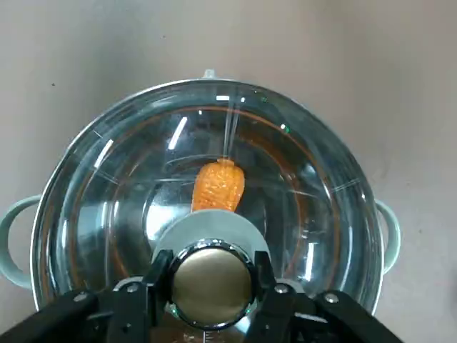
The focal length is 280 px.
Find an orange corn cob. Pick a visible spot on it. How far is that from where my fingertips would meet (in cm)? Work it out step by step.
Where the fingertips would meet: at (215, 265), depth: about 15.6 cm
Orange corn cob: at (218, 187), depth: about 25.2 cm
Ahead = object depth - fingertip depth = 25.2 - 15.6 = 9.6 cm
Right of the fingertips: about -0.2 cm
Down from the fingertips: about -4.0 cm
Total distance = sqrt(ahead^2 + right^2 + down^2) = sqrt(9.6^2 + (-0.2)^2 + (-4.0)^2) = 10.4 cm
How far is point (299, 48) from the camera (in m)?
0.339
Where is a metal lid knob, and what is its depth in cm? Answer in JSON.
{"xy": [212, 285], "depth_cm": 13.3}
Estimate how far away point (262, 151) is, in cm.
25.5
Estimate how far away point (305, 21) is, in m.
0.340
